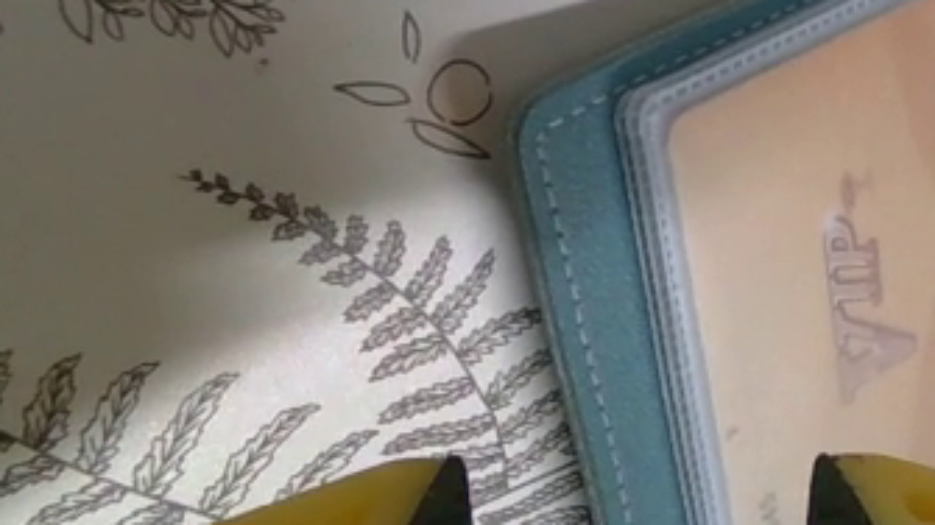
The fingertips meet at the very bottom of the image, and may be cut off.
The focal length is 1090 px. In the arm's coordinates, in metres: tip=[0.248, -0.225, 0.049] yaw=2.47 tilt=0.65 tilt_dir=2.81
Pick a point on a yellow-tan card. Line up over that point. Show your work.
Yellow-tan card: at (827, 185)
Where the gripper would land: (454, 349)
Gap right in the image ≈ 0.046 m
Gap up in the image ≈ 0.013 m
Image right, in the arm's axes = (cos(yaw), sin(yaw)) = (cos(2.47), sin(2.47)) = (-0.783, 0.622)
Image up, in the arm's axes = (-sin(yaw), cos(yaw)) = (-0.622, -0.783)
Move = gap right × image right + gap up × image up = 0.046 × (-0.783, 0.622) + 0.013 × (-0.622, -0.783) = (-0.044, 0.018) m
Goal = tip + move = (0.248, -0.225) + (-0.044, 0.018) = (0.204, -0.207) m
Length of the move = √((-0.044)² + 0.018²) = 0.048 m
Already lined up (within 0.02 m)? 0.048 ≥ 0.02, so no
